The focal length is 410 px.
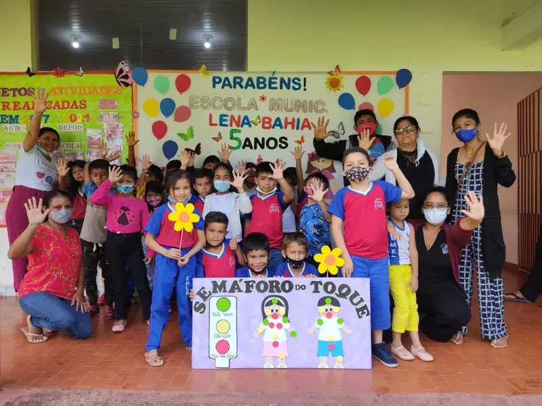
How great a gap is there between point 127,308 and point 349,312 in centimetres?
250

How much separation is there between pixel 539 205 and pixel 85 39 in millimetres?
6958

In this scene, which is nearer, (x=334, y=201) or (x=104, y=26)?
(x=334, y=201)

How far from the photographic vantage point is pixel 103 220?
4.23 m

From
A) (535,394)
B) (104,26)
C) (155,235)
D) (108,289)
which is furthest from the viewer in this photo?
(104,26)

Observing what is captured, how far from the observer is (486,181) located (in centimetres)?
352

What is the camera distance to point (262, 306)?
3.04 metres

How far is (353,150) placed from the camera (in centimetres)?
317

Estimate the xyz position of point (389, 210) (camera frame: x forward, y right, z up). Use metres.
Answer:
(3.51, 1.02, -0.07)

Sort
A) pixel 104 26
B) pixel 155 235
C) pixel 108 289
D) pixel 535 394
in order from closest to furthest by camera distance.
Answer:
pixel 535 394
pixel 155 235
pixel 108 289
pixel 104 26

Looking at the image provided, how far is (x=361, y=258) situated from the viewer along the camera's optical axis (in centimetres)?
313

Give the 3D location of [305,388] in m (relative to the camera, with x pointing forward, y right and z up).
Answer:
(2.73, 0.23, -1.24)

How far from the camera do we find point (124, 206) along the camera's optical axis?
387cm

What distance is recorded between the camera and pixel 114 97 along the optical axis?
4.91 m

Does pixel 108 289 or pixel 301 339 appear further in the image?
pixel 108 289

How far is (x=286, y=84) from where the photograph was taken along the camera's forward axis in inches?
191

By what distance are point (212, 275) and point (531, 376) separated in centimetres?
249

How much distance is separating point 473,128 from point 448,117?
490 centimetres

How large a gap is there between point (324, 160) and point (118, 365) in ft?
10.0

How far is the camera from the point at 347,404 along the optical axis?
2574mm

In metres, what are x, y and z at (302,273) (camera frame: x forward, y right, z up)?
(3.37, 0.26, -0.59)

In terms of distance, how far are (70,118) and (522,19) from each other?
5.26 meters

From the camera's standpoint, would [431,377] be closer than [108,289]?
Yes
